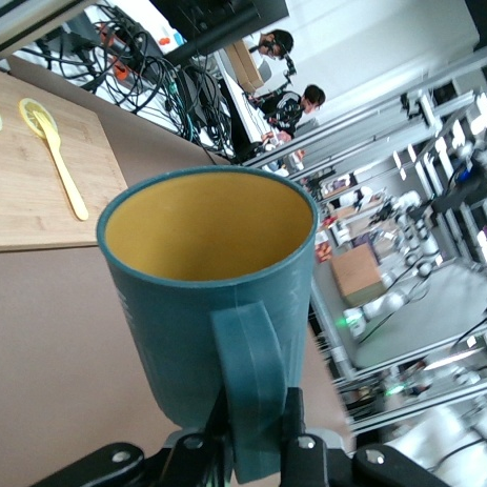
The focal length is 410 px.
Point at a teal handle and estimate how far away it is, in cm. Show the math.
Location: (254, 390)
Edge pixels: (227, 396), (286, 387)
Size in pixels = sqrt((286 - 227)^2 + (396 - 387)^2) = 60 px
Actual size: about 1.8 cm
Depth = focal length * actual size / size in pixels = 410 * 1.8 / 60 = 12.3 cm
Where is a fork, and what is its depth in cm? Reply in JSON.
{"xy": [61, 169], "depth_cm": 55.2}
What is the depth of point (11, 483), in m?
0.351
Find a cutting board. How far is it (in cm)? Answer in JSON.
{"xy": [8, 179], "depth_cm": 46.3}
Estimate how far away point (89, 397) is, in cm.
47.0
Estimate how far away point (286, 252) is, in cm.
18.8
